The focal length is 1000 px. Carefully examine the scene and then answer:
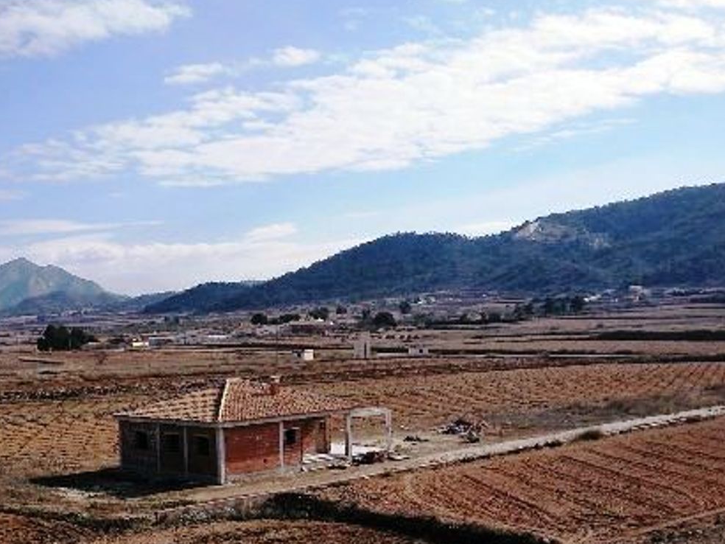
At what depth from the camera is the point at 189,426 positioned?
32791mm

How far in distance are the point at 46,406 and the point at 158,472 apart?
30.6m

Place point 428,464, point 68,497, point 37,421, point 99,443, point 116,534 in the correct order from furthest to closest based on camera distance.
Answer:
1. point 37,421
2. point 99,443
3. point 428,464
4. point 68,497
5. point 116,534

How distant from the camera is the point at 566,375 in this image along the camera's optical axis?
256 ft

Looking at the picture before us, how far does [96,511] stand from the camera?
27.9 metres

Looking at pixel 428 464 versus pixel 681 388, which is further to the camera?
pixel 681 388

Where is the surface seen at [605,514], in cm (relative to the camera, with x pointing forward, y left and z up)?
(2843, -670, -681)

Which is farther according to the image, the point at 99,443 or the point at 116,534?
the point at 99,443

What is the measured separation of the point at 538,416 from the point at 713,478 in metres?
17.4

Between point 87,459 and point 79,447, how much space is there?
3.88 meters

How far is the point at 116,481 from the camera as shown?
110 ft

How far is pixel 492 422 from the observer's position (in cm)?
4925

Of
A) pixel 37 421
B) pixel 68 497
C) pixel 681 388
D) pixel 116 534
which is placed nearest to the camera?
pixel 116 534

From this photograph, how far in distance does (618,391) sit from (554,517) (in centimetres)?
3880

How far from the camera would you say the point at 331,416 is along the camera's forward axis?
4730cm

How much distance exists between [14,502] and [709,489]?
70.6ft

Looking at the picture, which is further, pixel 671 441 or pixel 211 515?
pixel 671 441

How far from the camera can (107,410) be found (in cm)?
5846

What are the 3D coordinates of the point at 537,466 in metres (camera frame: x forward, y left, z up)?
(35.90, -6.12, -6.91)

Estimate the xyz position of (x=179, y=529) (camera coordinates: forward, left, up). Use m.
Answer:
(26.46, 4.97, -7.04)

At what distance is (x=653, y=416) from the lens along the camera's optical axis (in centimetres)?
4965

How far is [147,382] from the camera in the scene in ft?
254

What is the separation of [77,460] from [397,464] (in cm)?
1291
